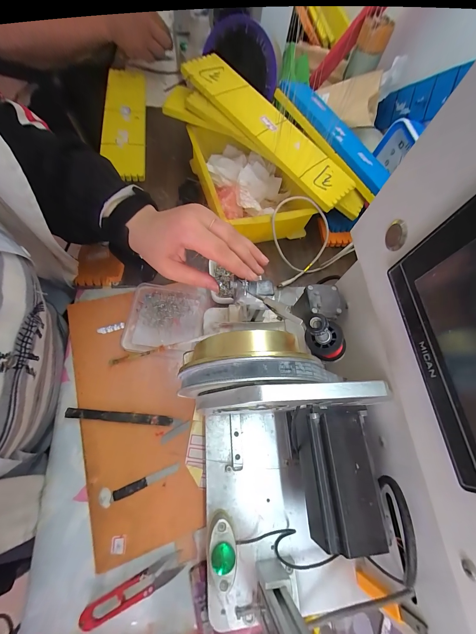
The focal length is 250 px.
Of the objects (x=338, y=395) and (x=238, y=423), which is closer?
(x=338, y=395)

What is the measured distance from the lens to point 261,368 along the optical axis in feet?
0.559

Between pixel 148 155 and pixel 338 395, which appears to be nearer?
pixel 338 395

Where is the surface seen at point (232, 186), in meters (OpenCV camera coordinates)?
(-0.009, -0.226, 0.439)

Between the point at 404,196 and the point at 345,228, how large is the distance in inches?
11.80

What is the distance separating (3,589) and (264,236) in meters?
0.647

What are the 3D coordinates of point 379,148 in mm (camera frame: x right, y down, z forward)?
(292, -349, 526)

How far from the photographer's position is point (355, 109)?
1.868 feet

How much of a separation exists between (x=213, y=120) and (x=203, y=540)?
23.86 inches

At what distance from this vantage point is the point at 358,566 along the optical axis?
0.928ft

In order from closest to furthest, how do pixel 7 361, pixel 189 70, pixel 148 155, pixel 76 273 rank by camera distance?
pixel 7 361, pixel 76 273, pixel 189 70, pixel 148 155

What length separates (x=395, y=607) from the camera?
228 mm

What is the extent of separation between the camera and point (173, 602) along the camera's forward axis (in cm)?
26.5

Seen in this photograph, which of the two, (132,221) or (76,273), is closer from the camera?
(132,221)

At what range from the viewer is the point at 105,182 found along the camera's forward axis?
287 mm

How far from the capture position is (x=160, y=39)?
545 millimetres

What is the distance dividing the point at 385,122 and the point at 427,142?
54.5 cm

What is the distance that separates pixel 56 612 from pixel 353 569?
1.022 ft

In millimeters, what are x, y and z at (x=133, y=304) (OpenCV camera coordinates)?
(-159, -19, 387)

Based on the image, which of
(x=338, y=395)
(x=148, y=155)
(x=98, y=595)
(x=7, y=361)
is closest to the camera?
(x=338, y=395)

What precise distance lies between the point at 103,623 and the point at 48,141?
1.666 ft

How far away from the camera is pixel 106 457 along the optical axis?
1.006ft

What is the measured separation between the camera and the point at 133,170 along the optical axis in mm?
481
